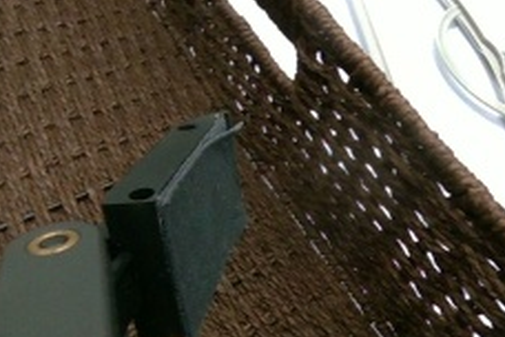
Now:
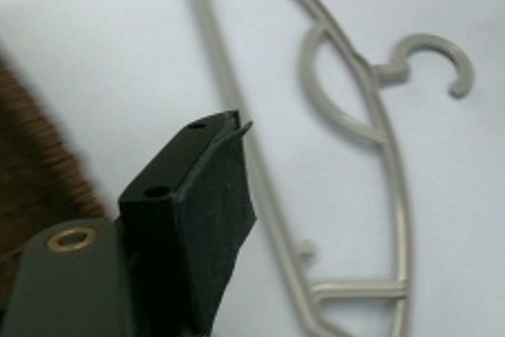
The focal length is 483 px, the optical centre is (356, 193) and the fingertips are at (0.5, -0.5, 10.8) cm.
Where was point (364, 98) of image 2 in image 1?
[493, 78]
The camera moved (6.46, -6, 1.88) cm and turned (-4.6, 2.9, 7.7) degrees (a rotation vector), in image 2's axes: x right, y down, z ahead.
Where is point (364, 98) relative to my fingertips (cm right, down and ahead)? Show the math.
Match in image 1: (493, 78)
Lens distortion: small
With the camera's turn undone = (493, 78) rotated by (4.6, -2.9, -7.7) degrees = (451, 22)
Shift in x = 451 - 364 = 87 px
Pixels from centre = 451 - 356 = 95 px
Depth = (focal length · move right - pixels from centre · move ahead) / shift = (483 · 6.46 - 95 · 1.88) / 87 = (3120.18 - 178.6) / 87 = 2941.58 / 87 = 33.8 cm
Right of the camera = (x - centre x) · depth / focal length = (364 - 356) · 33.8 / 483 = 0.6 cm
Down from the camera = (y - centre y) · depth / focal length = (98 - 193) · 33.8 / 483 = -6.6 cm
Offset = (right, down, depth) - fingertips = (0.6, -6.6, 33.8) - (0.5, -0.5, 10.8) = (0.1, -6.1, 23.0) cm
Would the fingertips close on that exact spot? no
